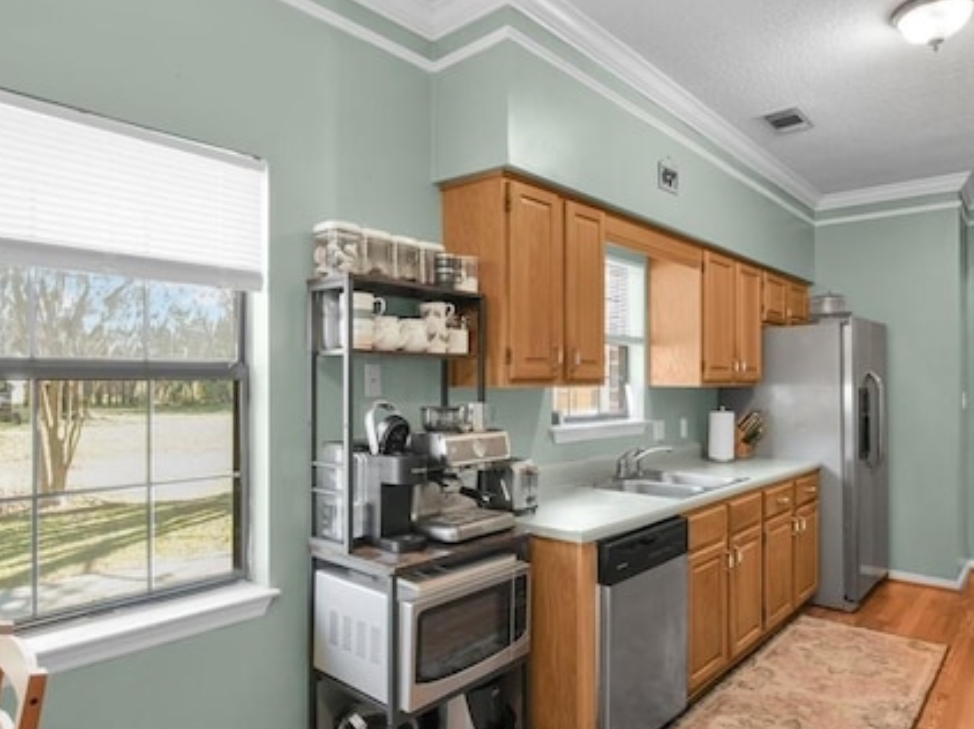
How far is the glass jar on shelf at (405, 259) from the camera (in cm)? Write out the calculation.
Edge pixels: (407, 236), (408, 281)
Actual size ≈ 15.4 cm
Size in the image = sqrt((408 - 407)^2 + (281 - 236)^2) = 45 px
Focal length ≈ 690 px
Distance = focal length * actual size / size in the image = 690 * 15.4 / 45 = 236.1 cm
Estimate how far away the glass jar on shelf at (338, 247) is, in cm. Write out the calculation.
Edge pixels: (334, 219), (334, 275)
Actual size ≈ 17.7 cm
Size in the image = 275 - 219 = 56 px
Distance = focal length * actual size / size in the image = 690 * 17.7 / 56 = 218.1 cm
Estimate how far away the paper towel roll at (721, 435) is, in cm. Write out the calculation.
Edge pixels: (722, 408), (721, 462)
Actual size ≈ 34.3 cm
Size in the image = sqrt((722 - 721)^2 + (462 - 408)^2) = 54 px
Distance = focal length * actual size / size in the image = 690 * 34.3 / 54 = 438.3 cm
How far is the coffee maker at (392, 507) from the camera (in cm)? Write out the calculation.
Edge pixels: (389, 454), (389, 550)
Actual size ≈ 29.8 cm
Size in the image = 550 - 454 = 96 px
Distance = focal length * actual size / size in the image = 690 * 29.8 / 96 = 214.2 cm
